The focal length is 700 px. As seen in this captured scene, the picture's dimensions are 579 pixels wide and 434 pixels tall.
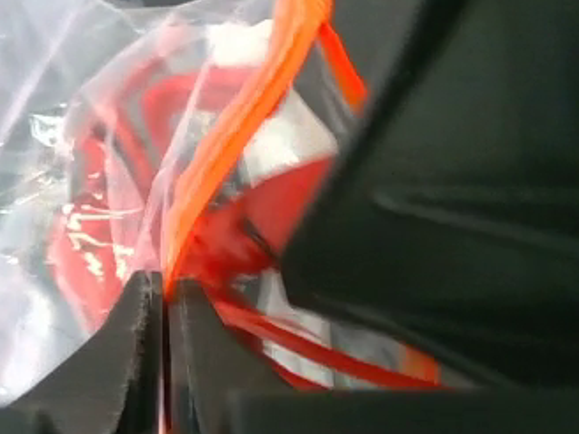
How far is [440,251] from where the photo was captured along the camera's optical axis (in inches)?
4.24

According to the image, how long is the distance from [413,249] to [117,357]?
0.048 meters

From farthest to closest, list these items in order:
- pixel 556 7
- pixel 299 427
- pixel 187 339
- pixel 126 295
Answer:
pixel 126 295 > pixel 187 339 > pixel 556 7 > pixel 299 427

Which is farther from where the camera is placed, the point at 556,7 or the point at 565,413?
the point at 556,7

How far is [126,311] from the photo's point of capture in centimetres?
11.7

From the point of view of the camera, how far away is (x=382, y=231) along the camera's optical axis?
0.114 metres

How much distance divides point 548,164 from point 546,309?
0.021 meters

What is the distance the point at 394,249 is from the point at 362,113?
0.024 metres

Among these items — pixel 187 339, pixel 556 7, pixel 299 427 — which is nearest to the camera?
pixel 299 427

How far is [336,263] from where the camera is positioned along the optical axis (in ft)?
0.412

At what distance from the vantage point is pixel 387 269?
0.117 metres

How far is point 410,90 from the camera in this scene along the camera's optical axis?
0.321ft

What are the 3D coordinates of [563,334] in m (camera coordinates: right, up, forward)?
(0.036, -0.016, 0.098)

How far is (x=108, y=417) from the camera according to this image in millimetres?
72

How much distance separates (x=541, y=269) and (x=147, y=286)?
7.1 centimetres

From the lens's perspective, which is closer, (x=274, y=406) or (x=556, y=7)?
(x=274, y=406)

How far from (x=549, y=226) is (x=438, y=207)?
1.6cm

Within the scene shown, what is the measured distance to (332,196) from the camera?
0.390 feet

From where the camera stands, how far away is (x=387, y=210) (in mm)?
112

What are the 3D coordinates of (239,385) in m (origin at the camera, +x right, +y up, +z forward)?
(-0.006, -0.021, 0.087)

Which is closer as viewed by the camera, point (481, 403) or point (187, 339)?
point (481, 403)

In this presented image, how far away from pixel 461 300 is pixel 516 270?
12 millimetres

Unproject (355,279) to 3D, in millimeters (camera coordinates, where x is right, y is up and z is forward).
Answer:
(11, -11, 124)
